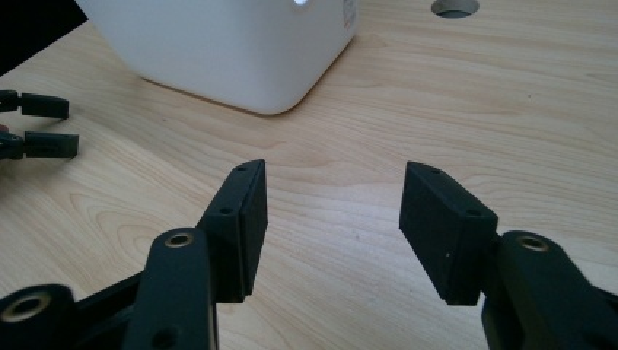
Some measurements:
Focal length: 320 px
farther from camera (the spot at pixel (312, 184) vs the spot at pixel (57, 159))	The spot at pixel (57, 159).
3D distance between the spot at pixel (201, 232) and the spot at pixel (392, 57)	30 cm.
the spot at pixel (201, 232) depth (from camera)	7 cm.
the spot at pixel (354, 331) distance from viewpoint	18 cm.
